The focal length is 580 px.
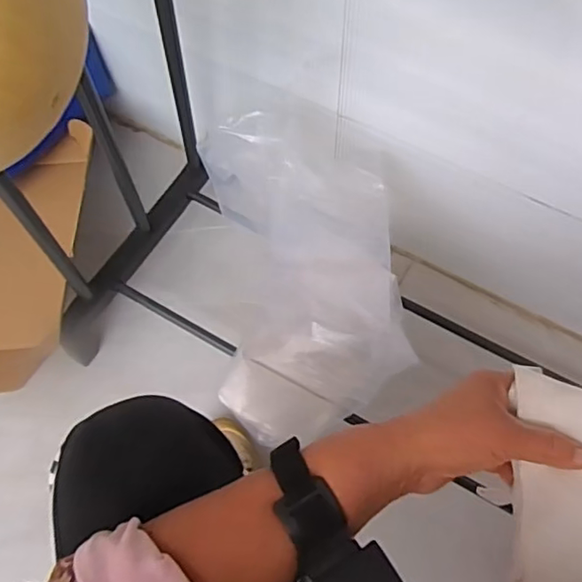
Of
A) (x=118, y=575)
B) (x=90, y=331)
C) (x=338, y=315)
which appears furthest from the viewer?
(x=90, y=331)

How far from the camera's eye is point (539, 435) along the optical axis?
0.367 meters

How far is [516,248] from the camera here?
89.5 centimetres

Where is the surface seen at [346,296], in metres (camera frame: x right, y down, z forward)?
(0.065, 0.006, 0.669)

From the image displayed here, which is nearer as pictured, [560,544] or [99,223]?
[560,544]

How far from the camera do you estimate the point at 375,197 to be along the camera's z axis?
28.48 inches

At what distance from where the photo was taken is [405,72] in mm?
716

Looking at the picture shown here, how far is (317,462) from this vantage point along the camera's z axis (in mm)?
364

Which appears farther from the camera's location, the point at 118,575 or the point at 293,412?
the point at 293,412

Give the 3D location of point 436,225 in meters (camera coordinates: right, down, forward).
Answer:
(0.232, -0.104, 0.911)

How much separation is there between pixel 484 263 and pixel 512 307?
9.6 centimetres

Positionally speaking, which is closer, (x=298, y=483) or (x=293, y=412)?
(x=298, y=483)

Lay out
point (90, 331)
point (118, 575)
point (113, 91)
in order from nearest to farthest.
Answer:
point (118, 575)
point (90, 331)
point (113, 91)

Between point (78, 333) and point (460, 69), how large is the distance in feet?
2.146

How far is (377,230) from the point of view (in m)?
0.709

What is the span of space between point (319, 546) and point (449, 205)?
64.4cm

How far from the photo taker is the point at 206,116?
0.903m

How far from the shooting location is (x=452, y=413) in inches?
14.85

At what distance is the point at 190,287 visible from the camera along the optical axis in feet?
3.341

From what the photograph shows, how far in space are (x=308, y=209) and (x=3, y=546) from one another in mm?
621

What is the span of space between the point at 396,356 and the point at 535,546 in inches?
13.75

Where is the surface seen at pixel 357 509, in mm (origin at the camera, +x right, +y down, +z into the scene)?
(42, 137, 364)

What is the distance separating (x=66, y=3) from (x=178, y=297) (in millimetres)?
702
